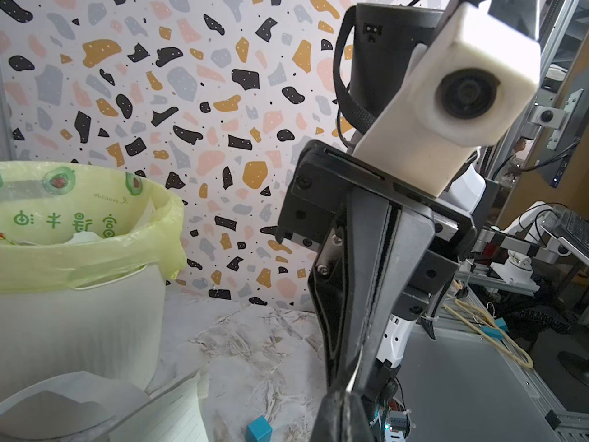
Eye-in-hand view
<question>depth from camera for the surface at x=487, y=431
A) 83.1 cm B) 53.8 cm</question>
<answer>B)</answer>
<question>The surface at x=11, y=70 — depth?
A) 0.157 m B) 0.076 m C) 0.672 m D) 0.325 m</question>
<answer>C)</answer>
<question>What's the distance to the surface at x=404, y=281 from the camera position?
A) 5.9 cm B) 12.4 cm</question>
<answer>B)</answer>
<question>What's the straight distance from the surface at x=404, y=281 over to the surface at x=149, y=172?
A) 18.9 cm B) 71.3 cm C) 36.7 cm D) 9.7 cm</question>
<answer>B)</answer>
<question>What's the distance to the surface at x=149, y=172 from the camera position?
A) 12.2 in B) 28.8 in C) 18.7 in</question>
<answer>B)</answer>
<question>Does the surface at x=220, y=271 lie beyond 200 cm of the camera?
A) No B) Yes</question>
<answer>A)</answer>
